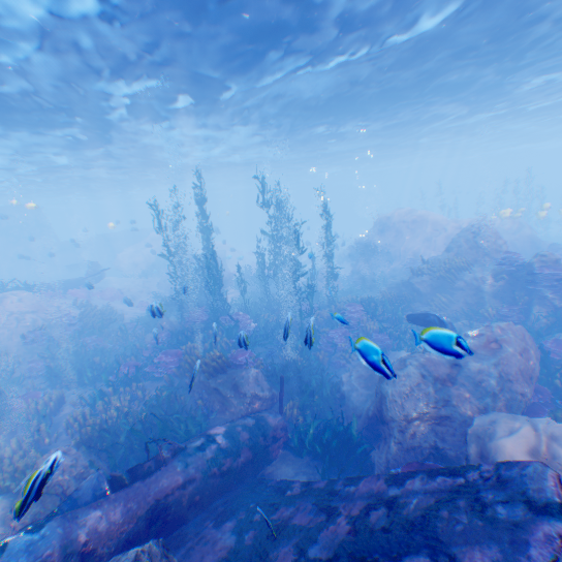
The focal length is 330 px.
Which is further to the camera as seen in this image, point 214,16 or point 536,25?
point 536,25

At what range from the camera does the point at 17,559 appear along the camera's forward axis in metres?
4.41

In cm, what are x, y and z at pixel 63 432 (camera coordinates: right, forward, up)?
(-721, 1050, -503)

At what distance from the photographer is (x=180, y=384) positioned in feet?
40.6

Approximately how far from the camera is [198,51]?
13.0 m

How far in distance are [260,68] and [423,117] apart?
1813 cm

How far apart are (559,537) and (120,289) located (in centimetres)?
3090

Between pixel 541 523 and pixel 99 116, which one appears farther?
pixel 99 116

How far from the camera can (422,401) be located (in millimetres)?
8022

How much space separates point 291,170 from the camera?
50526mm

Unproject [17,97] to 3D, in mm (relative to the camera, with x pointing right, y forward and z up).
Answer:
(-11993, 14820, 8282)

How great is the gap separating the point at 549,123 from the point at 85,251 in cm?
5548

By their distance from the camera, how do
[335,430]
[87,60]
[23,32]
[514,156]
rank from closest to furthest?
[335,430]
[23,32]
[87,60]
[514,156]

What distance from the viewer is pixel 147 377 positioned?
1361cm

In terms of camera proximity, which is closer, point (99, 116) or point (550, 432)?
point (550, 432)

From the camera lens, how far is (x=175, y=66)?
45.8ft

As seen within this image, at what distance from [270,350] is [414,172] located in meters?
75.3

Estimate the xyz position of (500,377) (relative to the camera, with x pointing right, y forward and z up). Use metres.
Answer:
(5.76, 8.85, -2.57)

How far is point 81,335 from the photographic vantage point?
57.6ft

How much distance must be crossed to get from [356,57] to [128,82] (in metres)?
10.3

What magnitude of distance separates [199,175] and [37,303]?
464 inches

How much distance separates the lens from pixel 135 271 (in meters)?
36.4

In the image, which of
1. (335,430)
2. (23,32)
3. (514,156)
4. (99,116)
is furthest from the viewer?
(514,156)
